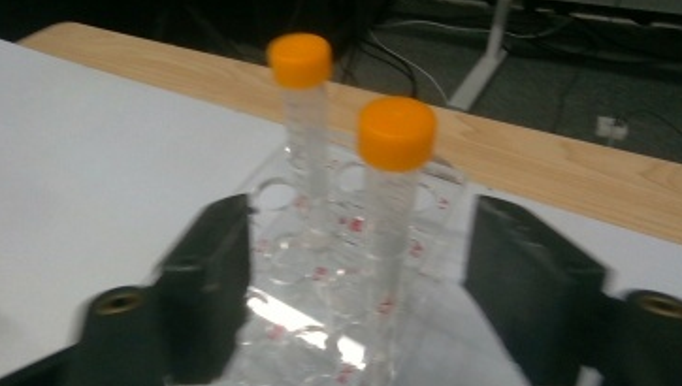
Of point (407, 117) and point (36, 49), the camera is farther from point (36, 49).
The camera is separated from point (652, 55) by 1.53 m.
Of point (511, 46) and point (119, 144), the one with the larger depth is point (511, 46).
